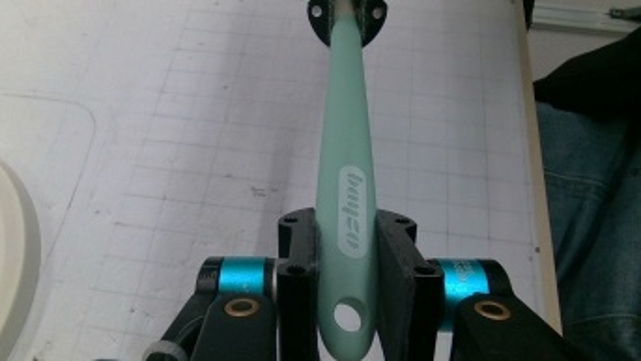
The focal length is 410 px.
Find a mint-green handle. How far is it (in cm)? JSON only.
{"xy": [346, 191], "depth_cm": 11.6}
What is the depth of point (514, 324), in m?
0.067
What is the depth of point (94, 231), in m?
0.234
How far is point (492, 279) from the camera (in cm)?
7.9
